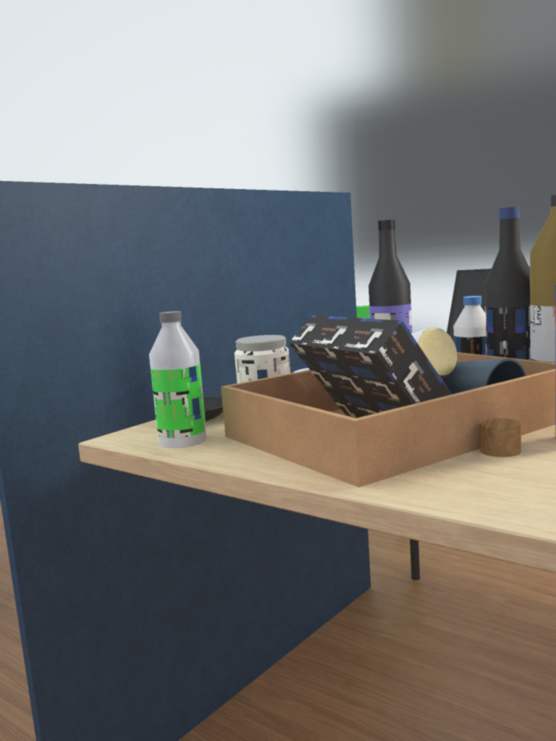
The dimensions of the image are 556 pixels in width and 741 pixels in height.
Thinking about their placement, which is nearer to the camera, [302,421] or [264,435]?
[302,421]

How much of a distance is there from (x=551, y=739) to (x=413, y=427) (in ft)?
3.51

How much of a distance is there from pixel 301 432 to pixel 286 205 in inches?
40.32

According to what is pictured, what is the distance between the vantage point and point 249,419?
3.042 feet

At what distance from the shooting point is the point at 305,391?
1.06m

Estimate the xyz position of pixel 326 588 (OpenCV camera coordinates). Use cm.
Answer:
(14.0, 62.7, 195.8)

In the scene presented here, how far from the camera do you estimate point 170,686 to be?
1502 mm

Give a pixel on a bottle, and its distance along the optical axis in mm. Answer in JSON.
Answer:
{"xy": [508, 294], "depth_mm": 1041}

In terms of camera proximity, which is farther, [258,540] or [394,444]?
[258,540]

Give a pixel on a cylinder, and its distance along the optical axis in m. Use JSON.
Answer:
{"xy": [500, 437], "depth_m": 0.809}

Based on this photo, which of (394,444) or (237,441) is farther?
(237,441)

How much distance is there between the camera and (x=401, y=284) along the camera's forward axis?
1.21 m

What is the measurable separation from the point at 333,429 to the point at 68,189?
2.481 feet

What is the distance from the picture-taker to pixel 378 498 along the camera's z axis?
27.91 inches

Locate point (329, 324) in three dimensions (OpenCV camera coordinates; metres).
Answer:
(0.071, -0.064, 0.953)

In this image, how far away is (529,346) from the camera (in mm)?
1057

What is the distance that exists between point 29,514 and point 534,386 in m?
0.87

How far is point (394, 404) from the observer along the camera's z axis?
0.91m

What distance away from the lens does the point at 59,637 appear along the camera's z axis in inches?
50.22
